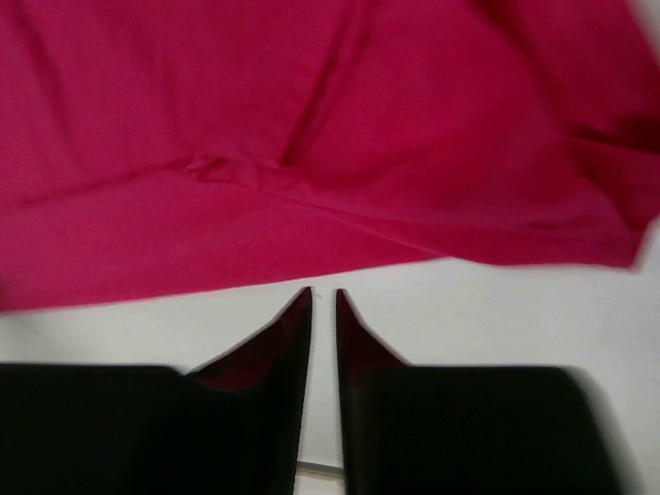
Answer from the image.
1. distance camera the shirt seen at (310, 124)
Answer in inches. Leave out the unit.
8.4
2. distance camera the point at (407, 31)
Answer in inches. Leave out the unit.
7.0
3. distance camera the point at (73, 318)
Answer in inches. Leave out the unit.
15.9
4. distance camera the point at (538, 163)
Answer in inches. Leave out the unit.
7.2
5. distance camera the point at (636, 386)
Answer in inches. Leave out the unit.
9.0
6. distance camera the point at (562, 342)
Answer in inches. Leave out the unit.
9.1
